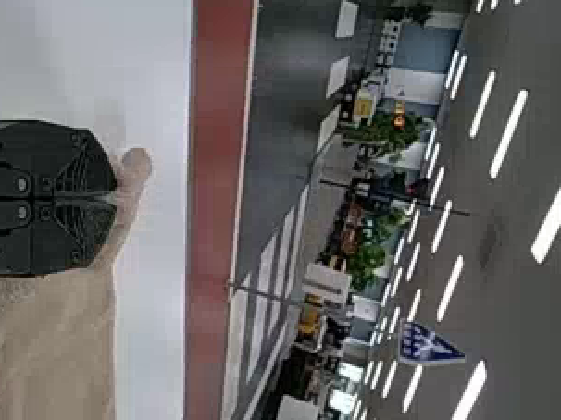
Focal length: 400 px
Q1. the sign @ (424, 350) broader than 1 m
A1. Nope

